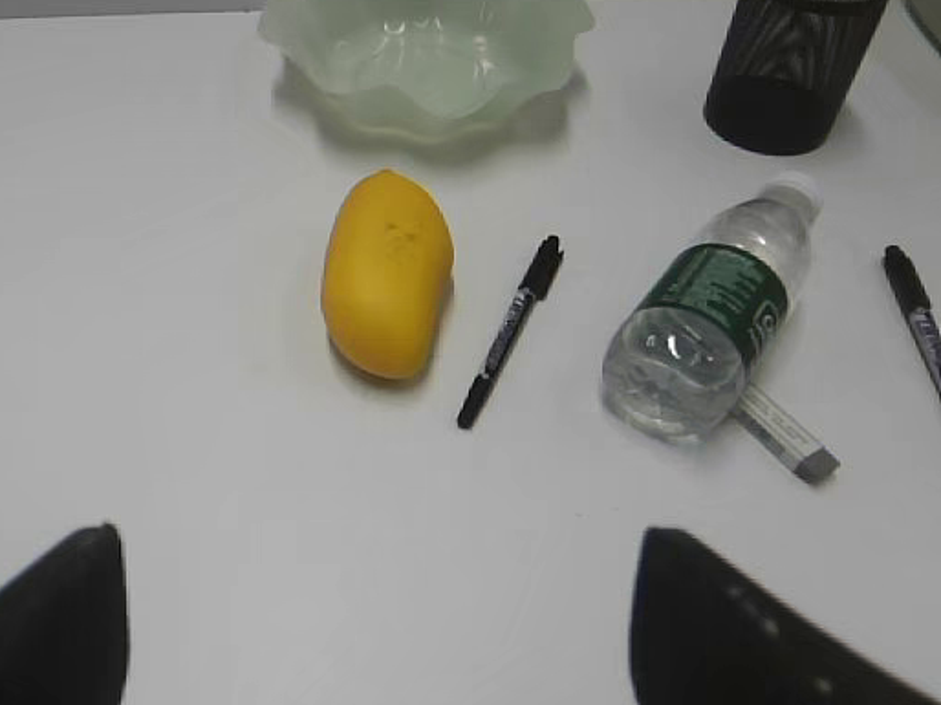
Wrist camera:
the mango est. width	2.6 inches
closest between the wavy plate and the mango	The mango
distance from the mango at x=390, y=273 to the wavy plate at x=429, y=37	11.8 inches
